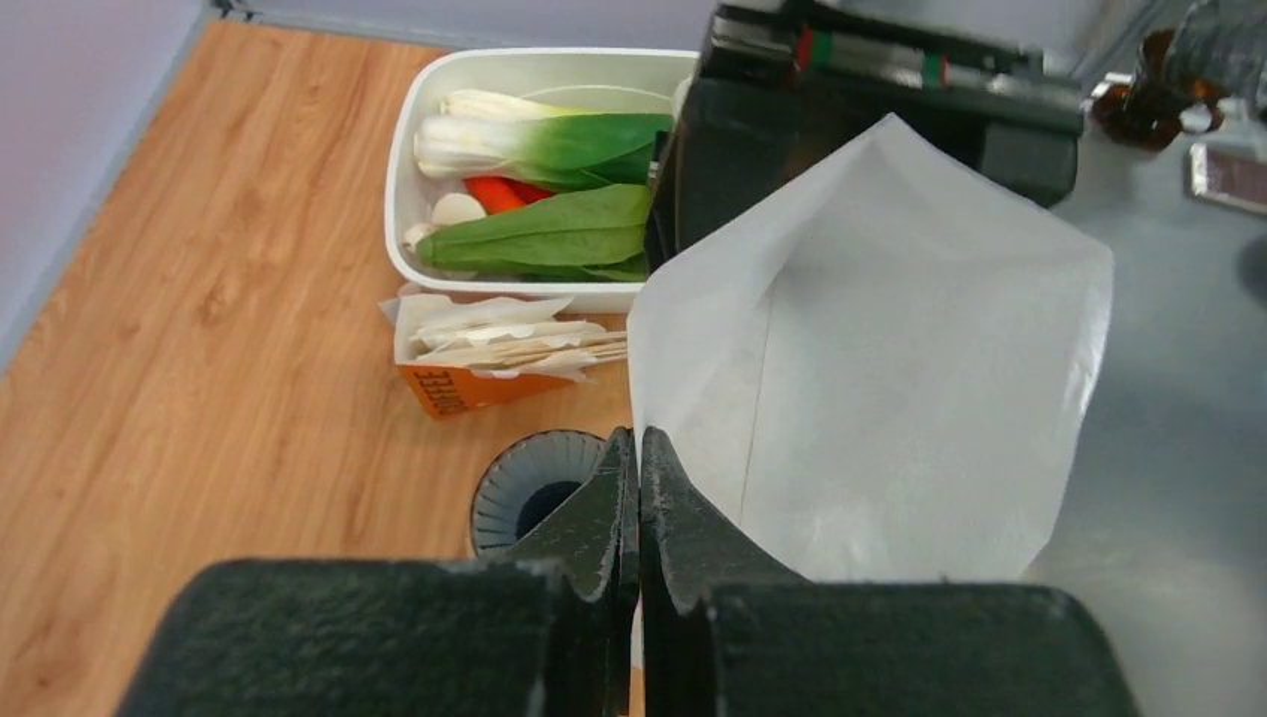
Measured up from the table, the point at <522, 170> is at 0.06 m.
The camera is 0.54 m above the table.
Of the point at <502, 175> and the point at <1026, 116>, the point at <502, 175> is lower.
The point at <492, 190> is 0.04 m above the table.
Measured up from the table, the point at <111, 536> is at 0.00 m.
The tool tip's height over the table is 0.40 m.
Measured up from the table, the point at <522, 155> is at 0.07 m.
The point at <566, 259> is 0.07 m above the table.
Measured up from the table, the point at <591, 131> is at 0.08 m.
